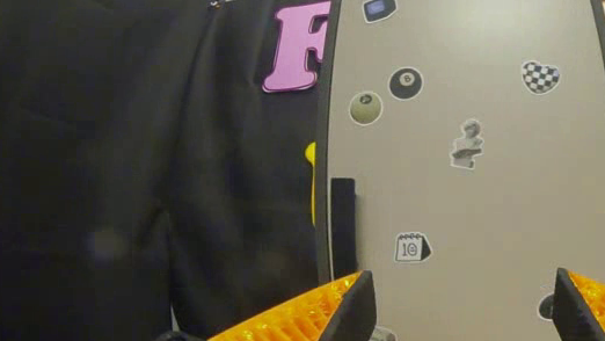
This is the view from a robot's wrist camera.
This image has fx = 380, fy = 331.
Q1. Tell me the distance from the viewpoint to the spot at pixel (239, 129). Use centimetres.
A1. 114.7

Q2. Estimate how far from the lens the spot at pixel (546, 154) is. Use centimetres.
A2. 35.7

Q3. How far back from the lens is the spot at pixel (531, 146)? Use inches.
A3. 14.4

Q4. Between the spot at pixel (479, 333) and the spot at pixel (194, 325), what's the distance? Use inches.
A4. 39.0

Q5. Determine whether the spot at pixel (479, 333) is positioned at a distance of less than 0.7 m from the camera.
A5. Yes

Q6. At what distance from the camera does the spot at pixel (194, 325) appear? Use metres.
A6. 1.112

